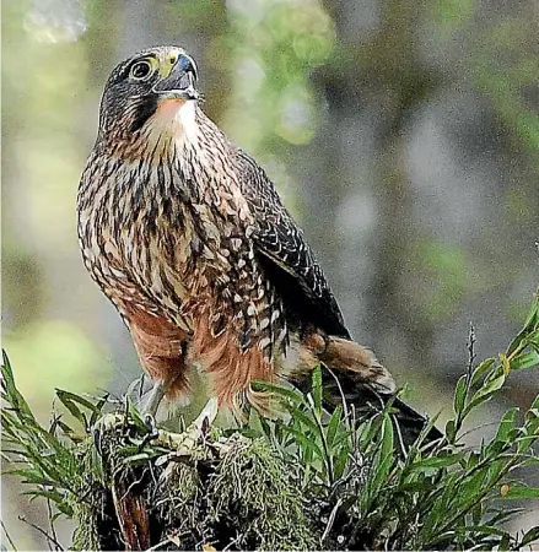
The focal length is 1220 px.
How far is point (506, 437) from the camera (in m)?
0.791
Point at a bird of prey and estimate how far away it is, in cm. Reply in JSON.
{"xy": [206, 253], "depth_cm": 86.8}
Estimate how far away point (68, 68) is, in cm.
93.3
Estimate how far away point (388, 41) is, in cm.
91.4
